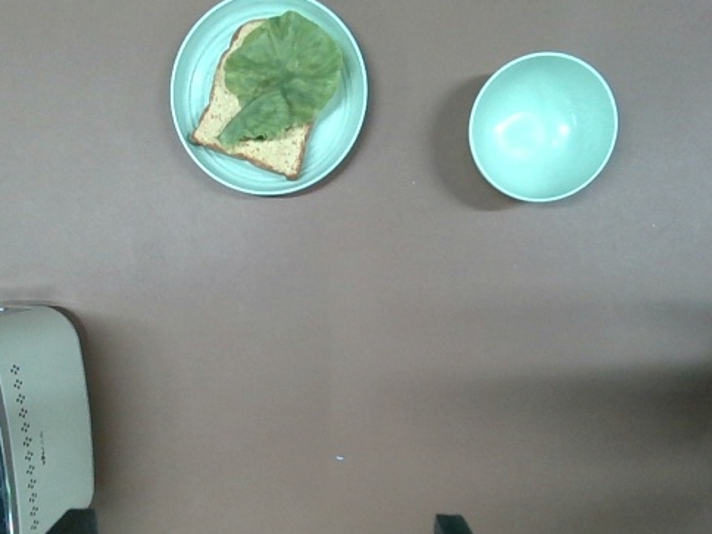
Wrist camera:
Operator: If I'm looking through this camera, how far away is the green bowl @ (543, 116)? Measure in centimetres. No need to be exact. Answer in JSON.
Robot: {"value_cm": 56}
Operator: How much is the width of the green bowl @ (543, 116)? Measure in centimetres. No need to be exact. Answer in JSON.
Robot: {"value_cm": 13}
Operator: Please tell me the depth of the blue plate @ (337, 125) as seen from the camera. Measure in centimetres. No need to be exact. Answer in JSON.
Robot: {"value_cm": 58}
